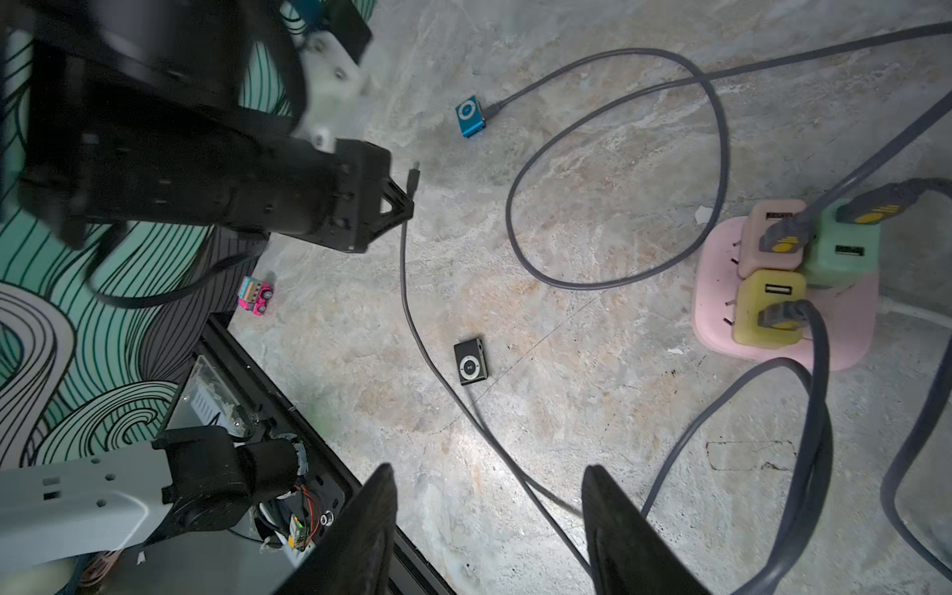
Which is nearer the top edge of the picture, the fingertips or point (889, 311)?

Point (889, 311) is closer to the top edge than the fingertips.

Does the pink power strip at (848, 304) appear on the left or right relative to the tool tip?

I'm going with right.

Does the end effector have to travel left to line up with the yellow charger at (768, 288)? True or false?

false

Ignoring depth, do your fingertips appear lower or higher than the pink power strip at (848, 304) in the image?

In the image, the fingertips appear lower than the pink power strip at (848, 304).

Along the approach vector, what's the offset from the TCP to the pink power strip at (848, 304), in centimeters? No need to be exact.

I'd say 13 centimeters.

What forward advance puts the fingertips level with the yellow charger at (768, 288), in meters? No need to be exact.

0.12 meters in the pointing direction.

